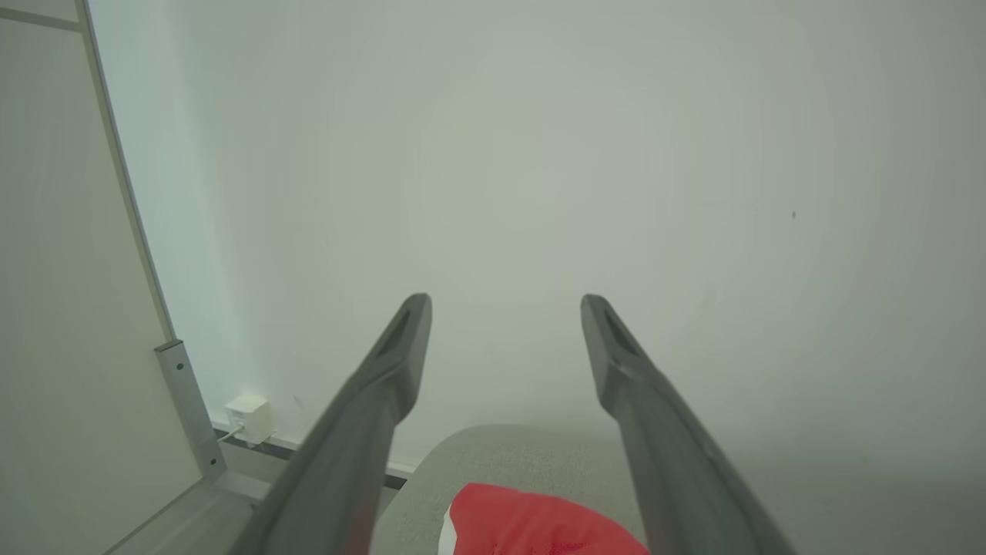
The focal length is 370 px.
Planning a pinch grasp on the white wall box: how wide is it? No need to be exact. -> 10cm
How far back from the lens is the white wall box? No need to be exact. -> 81cm
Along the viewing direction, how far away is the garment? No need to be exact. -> 27cm
